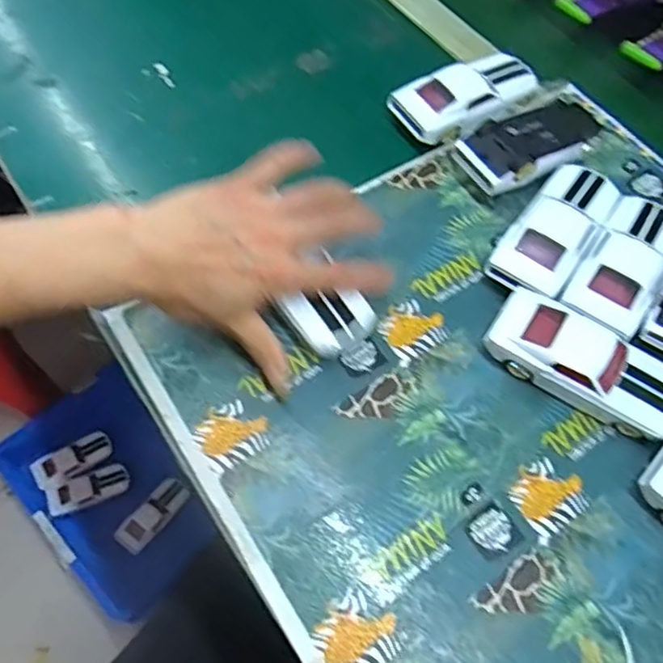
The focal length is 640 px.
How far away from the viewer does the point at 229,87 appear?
1.877 feet

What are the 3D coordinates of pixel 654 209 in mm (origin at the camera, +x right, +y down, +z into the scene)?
(247, -94, 492)

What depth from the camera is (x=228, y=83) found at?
1.882ft

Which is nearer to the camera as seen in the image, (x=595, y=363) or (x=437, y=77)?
(x=595, y=363)

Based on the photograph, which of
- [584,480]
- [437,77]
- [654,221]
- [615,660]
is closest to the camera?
[615,660]

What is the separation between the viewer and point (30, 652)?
40.22 inches

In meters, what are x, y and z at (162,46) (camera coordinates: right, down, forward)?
(-0.155, -0.260, 0.588)

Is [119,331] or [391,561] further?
[119,331]

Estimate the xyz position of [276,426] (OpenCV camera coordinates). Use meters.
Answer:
(-0.036, 0.062, 0.418)

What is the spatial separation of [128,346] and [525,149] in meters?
0.333

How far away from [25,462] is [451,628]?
96.2cm

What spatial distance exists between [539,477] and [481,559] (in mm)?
66

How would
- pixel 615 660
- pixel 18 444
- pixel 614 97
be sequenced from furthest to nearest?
1. pixel 18 444
2. pixel 614 97
3. pixel 615 660

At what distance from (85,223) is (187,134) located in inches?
8.77

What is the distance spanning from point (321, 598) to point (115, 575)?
2.663 ft

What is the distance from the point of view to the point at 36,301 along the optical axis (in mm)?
351

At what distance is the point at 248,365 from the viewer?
440 millimetres

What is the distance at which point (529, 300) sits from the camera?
438mm

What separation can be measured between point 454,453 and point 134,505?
0.833 meters

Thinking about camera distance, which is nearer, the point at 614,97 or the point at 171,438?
the point at 171,438

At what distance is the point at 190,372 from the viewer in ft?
1.424

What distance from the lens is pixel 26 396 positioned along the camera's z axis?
1096 millimetres

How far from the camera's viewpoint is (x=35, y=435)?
111.8cm
